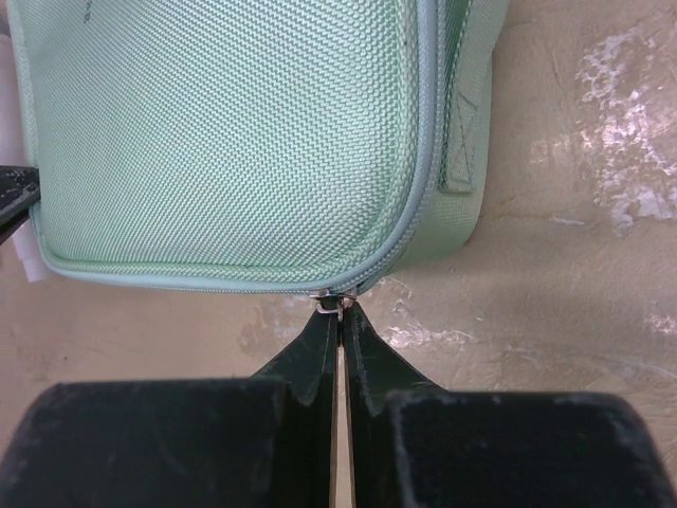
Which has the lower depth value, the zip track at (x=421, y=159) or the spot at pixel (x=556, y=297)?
The zip track at (x=421, y=159) is nearer the lens.

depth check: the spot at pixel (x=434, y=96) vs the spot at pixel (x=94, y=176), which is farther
The farther one is the spot at pixel (x=94, y=176).

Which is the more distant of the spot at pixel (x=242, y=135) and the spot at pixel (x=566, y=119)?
The farther one is the spot at pixel (x=566, y=119).

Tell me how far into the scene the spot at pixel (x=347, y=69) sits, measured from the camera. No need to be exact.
The camera is 11 cm from the spot at pixel (x=347, y=69).

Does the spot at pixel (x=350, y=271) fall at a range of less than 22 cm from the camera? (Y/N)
Y.

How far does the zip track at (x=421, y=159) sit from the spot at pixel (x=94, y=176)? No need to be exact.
About 14 cm.

